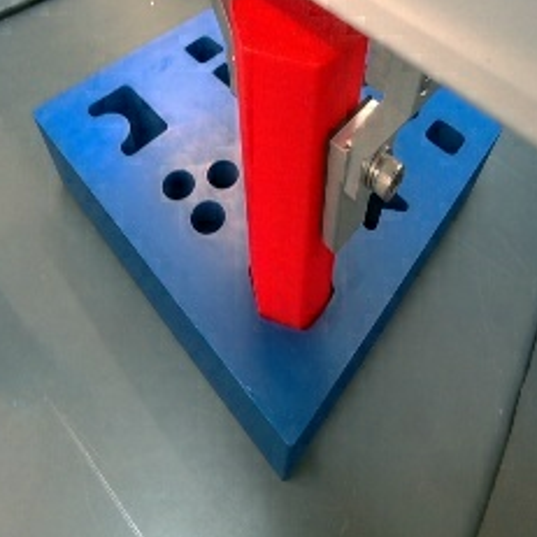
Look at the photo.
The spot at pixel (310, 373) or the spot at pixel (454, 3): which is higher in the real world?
It's the spot at pixel (454, 3).
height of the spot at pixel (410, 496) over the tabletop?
It's 0.000 meters up.
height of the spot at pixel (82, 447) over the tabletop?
It's 0.000 meters up.
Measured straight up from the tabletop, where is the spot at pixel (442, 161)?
It's 0.047 meters up.
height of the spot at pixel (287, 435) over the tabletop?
Its height is 0.048 meters.
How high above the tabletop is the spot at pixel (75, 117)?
It's 0.051 meters up.
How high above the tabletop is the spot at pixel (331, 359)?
It's 0.048 meters up.
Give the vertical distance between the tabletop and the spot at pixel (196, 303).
Its height is 0.049 meters.
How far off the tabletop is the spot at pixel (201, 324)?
Its height is 0.049 meters.
